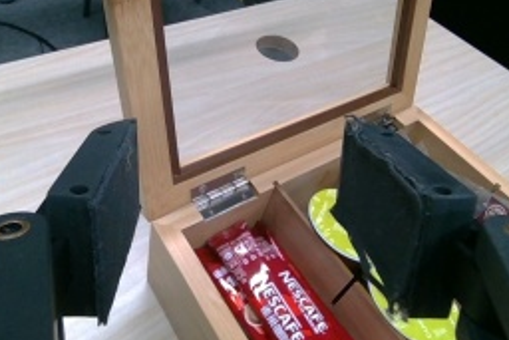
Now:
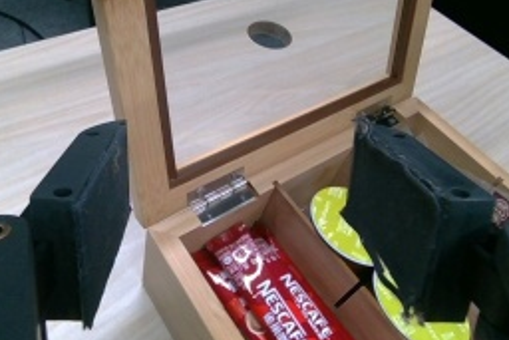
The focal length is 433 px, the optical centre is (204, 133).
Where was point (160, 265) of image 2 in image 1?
[163, 258]
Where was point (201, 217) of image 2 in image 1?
[203, 213]
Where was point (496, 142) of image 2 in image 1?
[500, 154]
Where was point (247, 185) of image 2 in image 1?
[248, 185]
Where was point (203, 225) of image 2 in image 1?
[205, 220]
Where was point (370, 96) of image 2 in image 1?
[370, 104]
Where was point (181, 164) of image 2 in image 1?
[185, 161]
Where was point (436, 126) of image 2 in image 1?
[435, 134]
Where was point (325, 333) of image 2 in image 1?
[320, 327]
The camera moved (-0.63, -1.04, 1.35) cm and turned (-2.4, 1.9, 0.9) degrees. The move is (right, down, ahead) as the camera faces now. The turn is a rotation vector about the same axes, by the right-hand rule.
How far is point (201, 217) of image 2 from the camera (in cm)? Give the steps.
Match in image 1: (203, 213)
Lens distortion: small
With the camera's turn undone = (203, 213) rotated by (2.4, -1.9, -0.9) degrees = (190, 195)
Parallax in y = 195 − 217 = -22 px
Pixels from centre = 195 − 133 = 62 px
Depth = (focal length × move down − pixels from centre × move ahead) / parallax = (433 × (-1.04) − 62 × 1.35) / (-22) = (-450.32 − 83.7) / (-22) = -534.02 / (-22) = 24.3 cm
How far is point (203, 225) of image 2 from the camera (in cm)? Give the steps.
Match in image 1: (205, 220)
Lens distortion: small
With the camera's turn undone = (205, 220) rotated by (2.4, -1.9, -0.9) degrees = (192, 201)
Parallax in y = 201 − 225 = -24 px
Pixels from centre = 201 − 133 = 68 px
Depth = (focal length × move down − pixels from centre × move ahead) / parallax = (433 × (-1.04) − 68 × 1.35) / (-24) = (-450.32 − 91.8) / (-24) = -542.12 / (-24) = 22.6 cm
